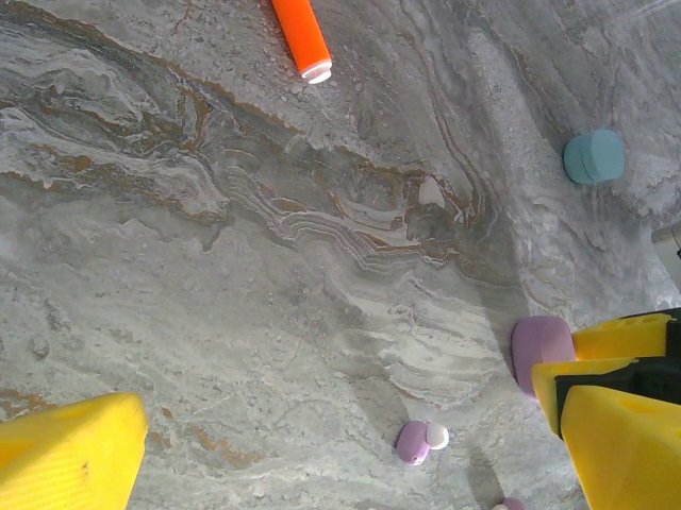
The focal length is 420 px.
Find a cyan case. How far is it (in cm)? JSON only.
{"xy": [594, 157], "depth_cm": 31.8}
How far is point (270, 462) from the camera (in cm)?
17.5
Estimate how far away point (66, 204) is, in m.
0.139
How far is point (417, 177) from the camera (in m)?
0.238
